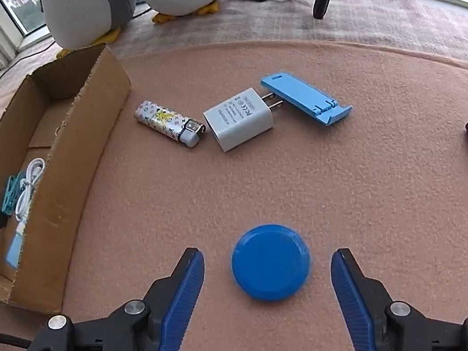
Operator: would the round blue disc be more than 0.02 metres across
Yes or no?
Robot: Yes.
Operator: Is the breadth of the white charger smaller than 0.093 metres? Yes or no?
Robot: Yes.
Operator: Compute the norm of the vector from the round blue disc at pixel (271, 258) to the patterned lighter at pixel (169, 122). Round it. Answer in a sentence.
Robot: The vector from the round blue disc at pixel (271, 258) to the patterned lighter at pixel (169, 122) has a length of 0.15 metres.
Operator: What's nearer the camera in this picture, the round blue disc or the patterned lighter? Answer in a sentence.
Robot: Between the patterned lighter and the round blue disc, the nearer to the camera turns out to be the round blue disc.
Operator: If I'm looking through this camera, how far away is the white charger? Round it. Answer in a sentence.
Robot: Along the camera's viewing axis, the white charger is 0.21 metres out.
